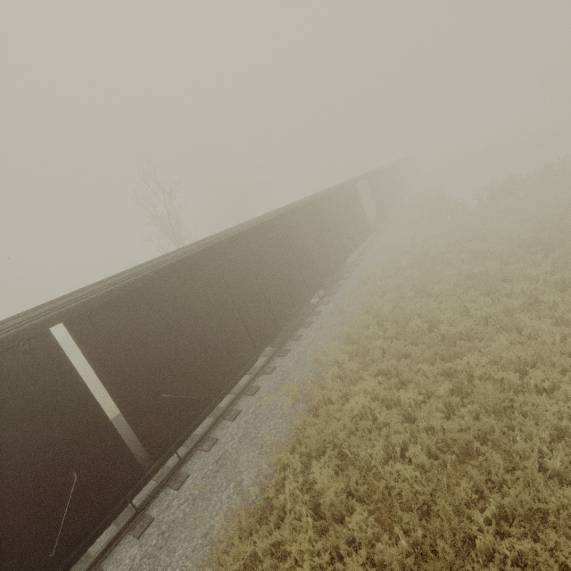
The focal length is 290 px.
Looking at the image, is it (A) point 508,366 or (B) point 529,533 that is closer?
(B) point 529,533

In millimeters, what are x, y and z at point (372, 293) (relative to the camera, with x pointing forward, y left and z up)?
(13484, -4109, -358)

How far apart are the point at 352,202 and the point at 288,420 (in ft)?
45.9

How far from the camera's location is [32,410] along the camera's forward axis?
179 inches

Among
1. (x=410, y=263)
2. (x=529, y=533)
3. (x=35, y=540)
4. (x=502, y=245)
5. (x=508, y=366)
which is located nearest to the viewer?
(x=529, y=533)

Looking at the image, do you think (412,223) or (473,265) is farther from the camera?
(412,223)

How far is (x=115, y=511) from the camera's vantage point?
5.10 metres

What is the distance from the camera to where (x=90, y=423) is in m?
5.12

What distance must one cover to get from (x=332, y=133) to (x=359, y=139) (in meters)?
6.89

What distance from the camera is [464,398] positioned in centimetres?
682

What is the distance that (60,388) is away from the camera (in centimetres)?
486

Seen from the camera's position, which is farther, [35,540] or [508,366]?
[508,366]

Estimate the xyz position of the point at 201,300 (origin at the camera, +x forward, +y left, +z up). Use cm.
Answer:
(751, 222, -39)

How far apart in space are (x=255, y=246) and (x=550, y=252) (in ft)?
37.8

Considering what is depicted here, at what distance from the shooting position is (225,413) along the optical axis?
8.61m

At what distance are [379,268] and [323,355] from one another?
8027 mm

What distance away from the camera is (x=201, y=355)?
7195mm

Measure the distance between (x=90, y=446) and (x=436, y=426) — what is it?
668 centimetres

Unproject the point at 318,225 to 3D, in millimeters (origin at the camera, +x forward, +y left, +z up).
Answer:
(13594, -1551, 2867)

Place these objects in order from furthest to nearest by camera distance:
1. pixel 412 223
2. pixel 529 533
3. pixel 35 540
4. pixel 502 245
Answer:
pixel 412 223
pixel 502 245
pixel 35 540
pixel 529 533
